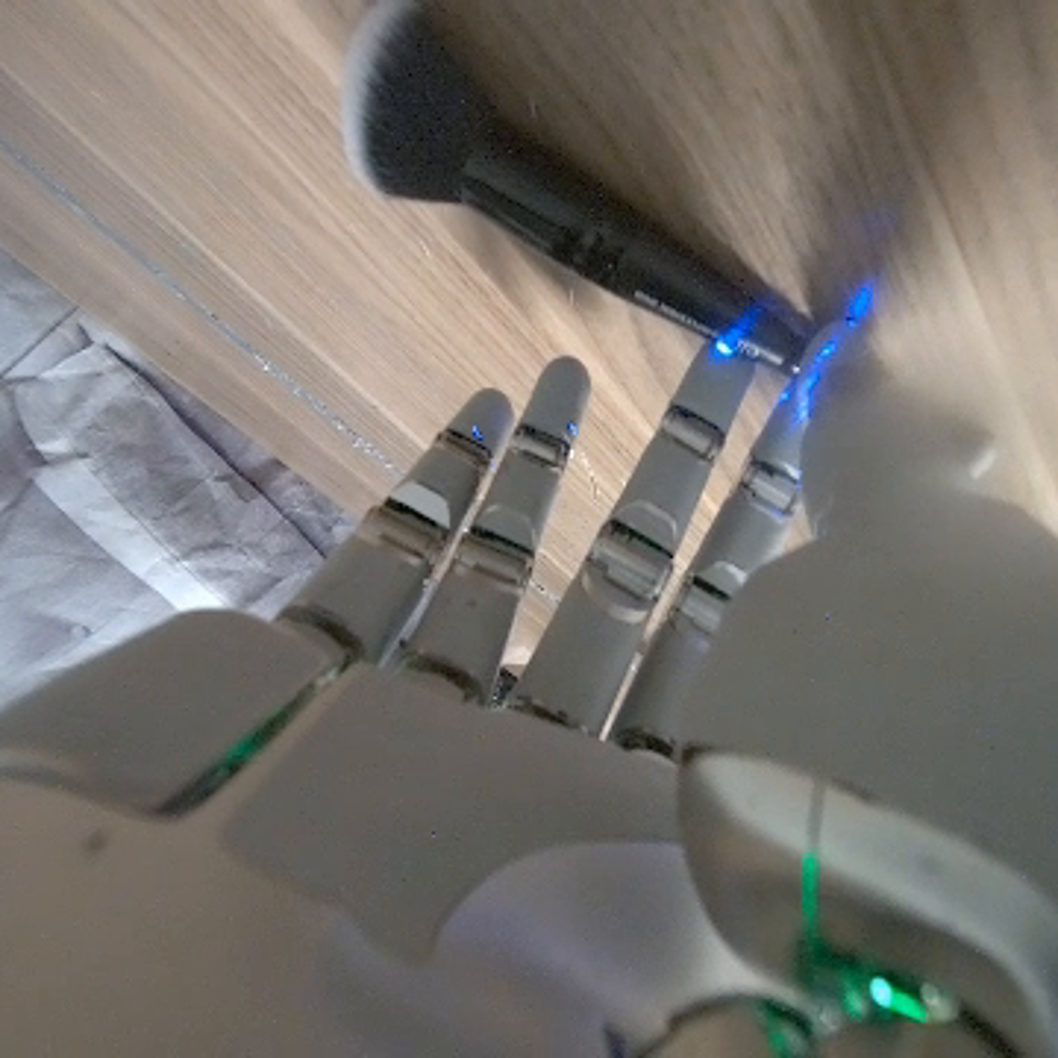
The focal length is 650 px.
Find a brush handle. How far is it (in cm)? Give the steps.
Pixel: (524, 186)
Edges: (471, 156), (797, 360)
Apparent size = √((797 − 471)² + (360 − 156)²) = 385 px
Real size ≈ 7.9 cm
Distance = focal length × real size / apparent size = 650 × 7.9 / 385 = 13.3 cm
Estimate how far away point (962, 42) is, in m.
0.087
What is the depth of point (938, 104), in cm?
9.4
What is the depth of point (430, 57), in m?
0.131
